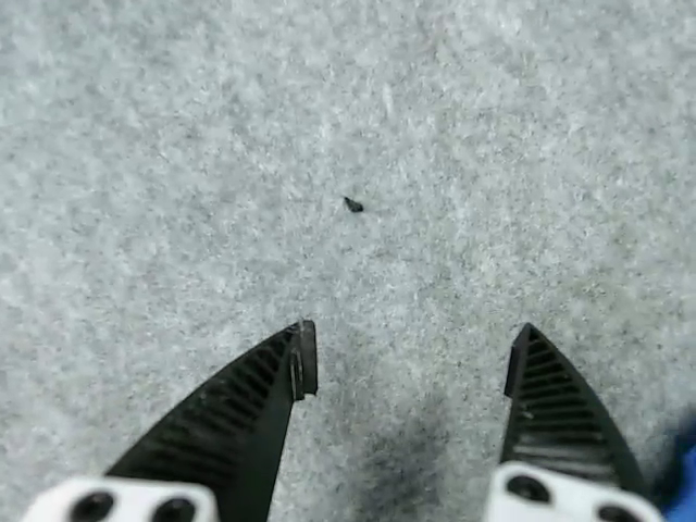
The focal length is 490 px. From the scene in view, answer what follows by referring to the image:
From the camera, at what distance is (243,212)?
145 millimetres

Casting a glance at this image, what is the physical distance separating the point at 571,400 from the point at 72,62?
154 mm

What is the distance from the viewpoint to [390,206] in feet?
0.49

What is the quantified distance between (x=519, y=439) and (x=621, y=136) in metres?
0.11

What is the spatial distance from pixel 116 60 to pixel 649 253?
17.1cm

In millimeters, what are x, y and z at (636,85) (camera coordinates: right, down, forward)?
(94, -53, 155)

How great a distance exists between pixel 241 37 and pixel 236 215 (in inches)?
2.06

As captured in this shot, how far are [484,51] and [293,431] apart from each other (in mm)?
128

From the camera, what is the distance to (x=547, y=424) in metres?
0.09

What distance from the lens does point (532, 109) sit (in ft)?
0.50

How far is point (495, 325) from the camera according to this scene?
15.1cm

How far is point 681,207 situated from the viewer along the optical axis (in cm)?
15.6

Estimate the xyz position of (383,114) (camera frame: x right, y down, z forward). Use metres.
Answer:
(0.014, -0.042, 0.149)

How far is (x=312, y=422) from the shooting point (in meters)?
0.15

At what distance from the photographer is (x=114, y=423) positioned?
5.61 inches

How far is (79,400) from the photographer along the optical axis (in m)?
0.14

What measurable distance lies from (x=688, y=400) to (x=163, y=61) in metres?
0.19

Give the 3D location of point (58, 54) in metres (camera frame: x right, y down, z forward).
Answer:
(-0.079, -0.057, 0.141)
